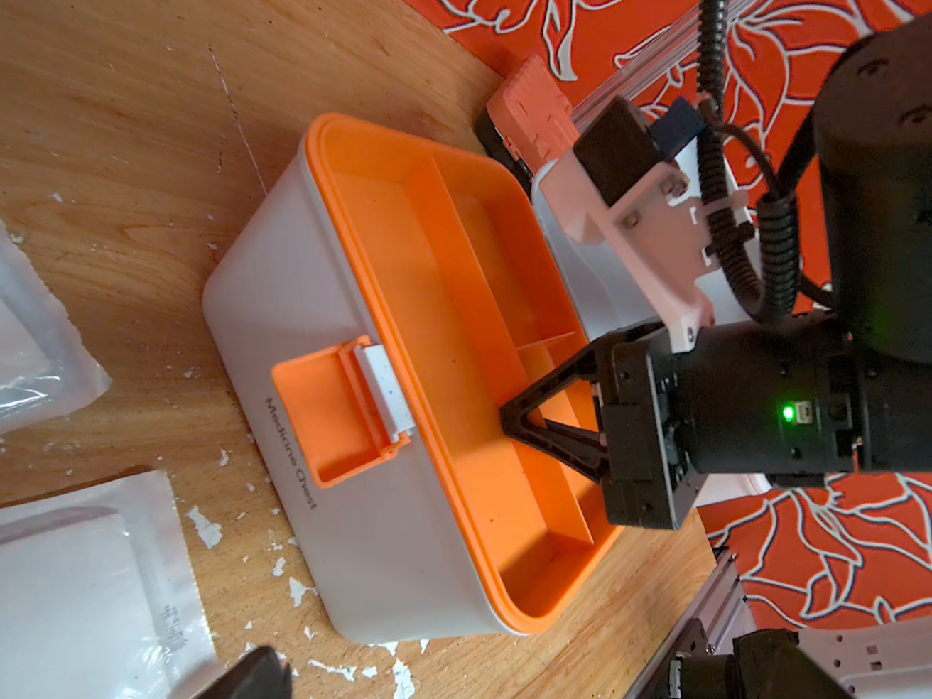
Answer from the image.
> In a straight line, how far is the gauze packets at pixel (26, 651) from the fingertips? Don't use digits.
Twenty centimetres.
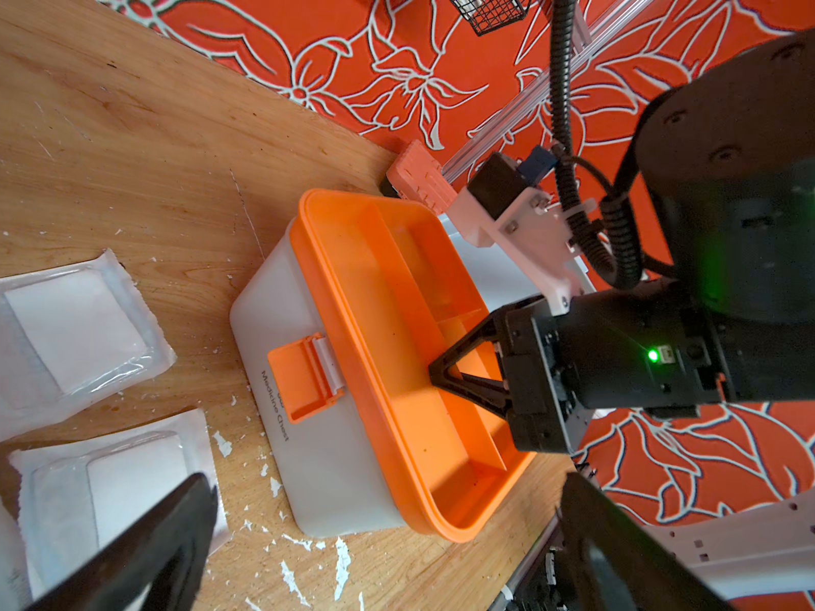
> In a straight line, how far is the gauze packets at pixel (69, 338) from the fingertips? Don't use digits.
Twenty-five centimetres.
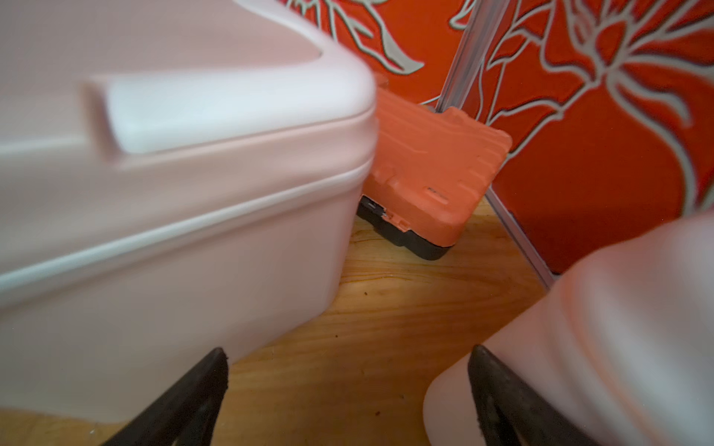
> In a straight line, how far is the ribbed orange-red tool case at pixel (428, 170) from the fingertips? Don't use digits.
Eighteen centimetres.
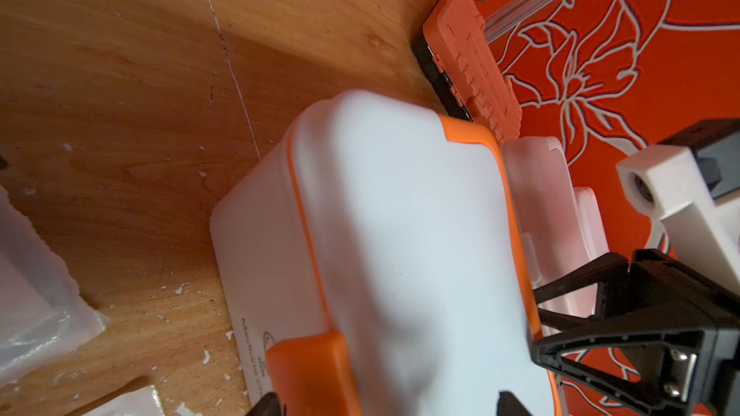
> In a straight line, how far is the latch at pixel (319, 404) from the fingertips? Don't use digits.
Three centimetres.
